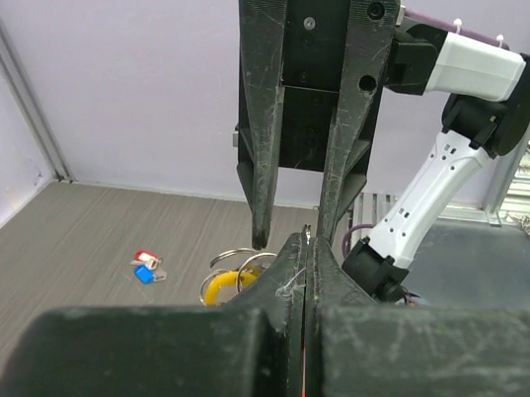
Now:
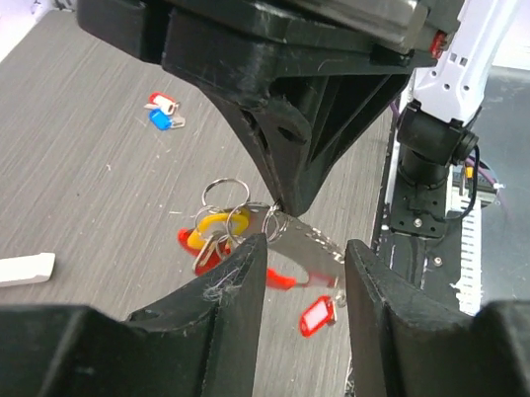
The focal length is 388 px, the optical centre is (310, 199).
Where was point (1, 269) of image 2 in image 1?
out of view
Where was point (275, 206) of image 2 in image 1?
moved
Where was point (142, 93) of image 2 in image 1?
[129, 251]
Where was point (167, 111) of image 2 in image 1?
[150, 266]
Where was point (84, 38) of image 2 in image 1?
[80, 204]
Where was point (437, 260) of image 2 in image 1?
hidden
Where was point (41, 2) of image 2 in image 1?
[44, 175]
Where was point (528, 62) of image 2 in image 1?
[449, 213]
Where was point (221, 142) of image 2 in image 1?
[198, 292]
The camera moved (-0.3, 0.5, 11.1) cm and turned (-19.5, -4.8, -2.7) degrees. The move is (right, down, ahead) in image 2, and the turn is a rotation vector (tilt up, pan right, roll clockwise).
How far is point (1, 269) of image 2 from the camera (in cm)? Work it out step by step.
Same point in image 1: out of view, so can't triangulate
Depth by eye ≈ 46.5 cm
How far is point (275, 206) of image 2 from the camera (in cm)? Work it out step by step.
Same point in image 1: it moved, so can't triangulate
Depth by eye ≈ 17.0 cm
